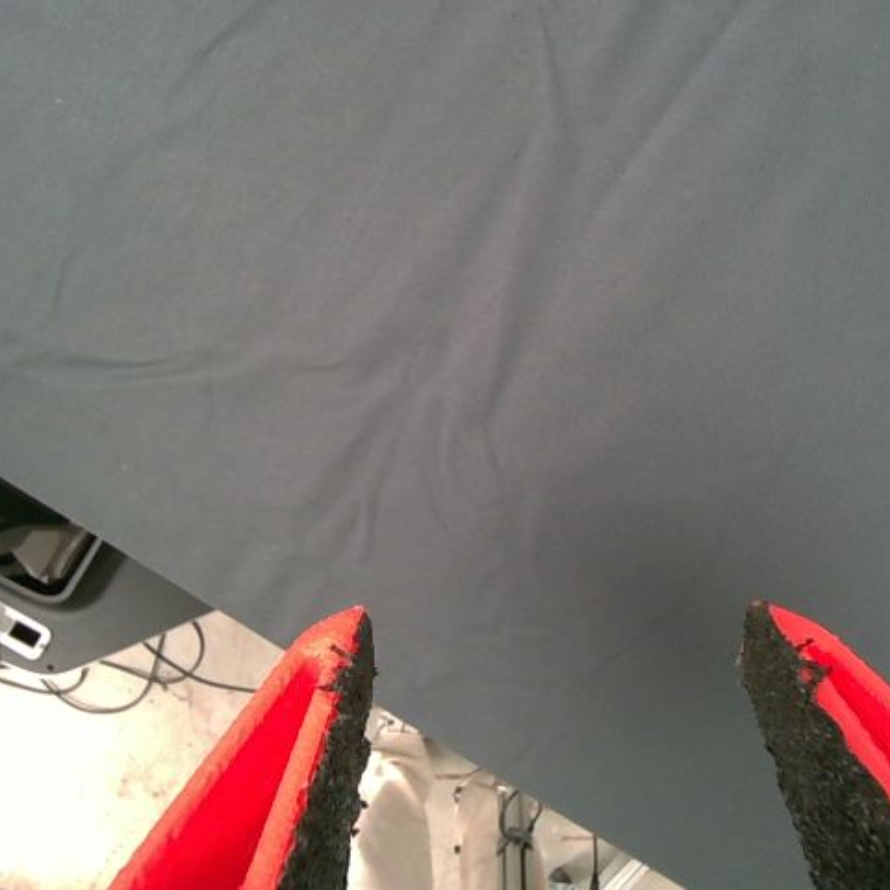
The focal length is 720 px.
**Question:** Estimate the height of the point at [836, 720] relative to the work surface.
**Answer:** ~24.7 cm

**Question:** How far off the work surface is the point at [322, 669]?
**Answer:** ~23.9 cm

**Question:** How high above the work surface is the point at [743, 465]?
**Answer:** ~0.0 cm

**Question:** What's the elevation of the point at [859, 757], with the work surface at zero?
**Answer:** ~25.2 cm

